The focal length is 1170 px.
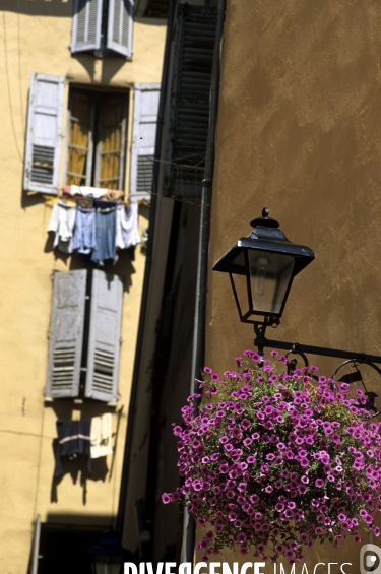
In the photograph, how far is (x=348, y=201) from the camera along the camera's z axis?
19.5 feet

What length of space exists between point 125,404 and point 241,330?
9.19 m

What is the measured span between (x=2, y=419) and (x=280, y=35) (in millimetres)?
9387

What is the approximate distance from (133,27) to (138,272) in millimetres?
3809

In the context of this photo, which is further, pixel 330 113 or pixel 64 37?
pixel 64 37

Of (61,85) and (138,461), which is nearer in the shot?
(138,461)

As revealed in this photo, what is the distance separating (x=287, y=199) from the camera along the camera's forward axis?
6.94 meters

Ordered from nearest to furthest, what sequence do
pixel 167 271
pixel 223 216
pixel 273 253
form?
1. pixel 273 253
2. pixel 223 216
3. pixel 167 271

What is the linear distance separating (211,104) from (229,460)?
450 centimetres

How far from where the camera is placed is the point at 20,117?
16931 millimetres

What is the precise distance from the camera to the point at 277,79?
293 inches

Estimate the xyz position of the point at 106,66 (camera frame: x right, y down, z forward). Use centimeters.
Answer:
(-126, -330, 1761)

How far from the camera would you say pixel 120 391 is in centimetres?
1665

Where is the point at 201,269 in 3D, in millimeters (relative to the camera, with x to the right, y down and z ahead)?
(81, -125, 8501)

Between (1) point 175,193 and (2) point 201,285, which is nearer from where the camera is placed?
(2) point 201,285

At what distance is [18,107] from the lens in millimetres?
16900

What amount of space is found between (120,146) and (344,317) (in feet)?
40.3

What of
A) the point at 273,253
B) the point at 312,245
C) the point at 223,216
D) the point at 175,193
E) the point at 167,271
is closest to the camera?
the point at 273,253

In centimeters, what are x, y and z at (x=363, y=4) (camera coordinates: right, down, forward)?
(91, -148, 617)

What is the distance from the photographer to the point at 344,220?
19.6ft

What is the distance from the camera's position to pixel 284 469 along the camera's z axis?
4.64 metres

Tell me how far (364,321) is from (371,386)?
13.9 inches

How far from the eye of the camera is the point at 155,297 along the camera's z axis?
14514 millimetres
